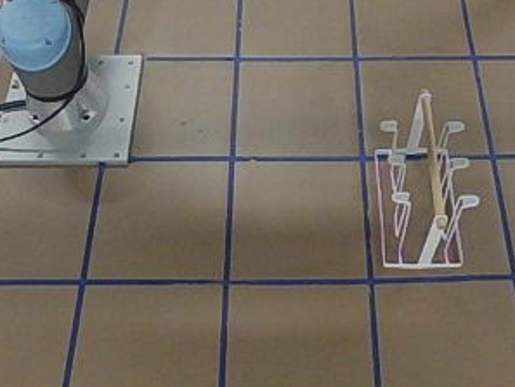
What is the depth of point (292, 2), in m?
1.379
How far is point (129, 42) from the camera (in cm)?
132.1
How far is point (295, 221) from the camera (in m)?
1.117
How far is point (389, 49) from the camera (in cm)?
130.9
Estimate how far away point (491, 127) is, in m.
1.210
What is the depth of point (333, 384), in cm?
97.9
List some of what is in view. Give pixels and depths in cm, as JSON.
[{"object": "white wire cup rack", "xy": [423, 217], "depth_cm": 111.8}]
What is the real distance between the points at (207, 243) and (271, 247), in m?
0.111
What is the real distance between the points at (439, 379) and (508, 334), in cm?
13.8
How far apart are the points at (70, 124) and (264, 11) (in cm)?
47.4
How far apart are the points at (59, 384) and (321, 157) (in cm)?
58.4
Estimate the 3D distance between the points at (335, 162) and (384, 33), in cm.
33.7
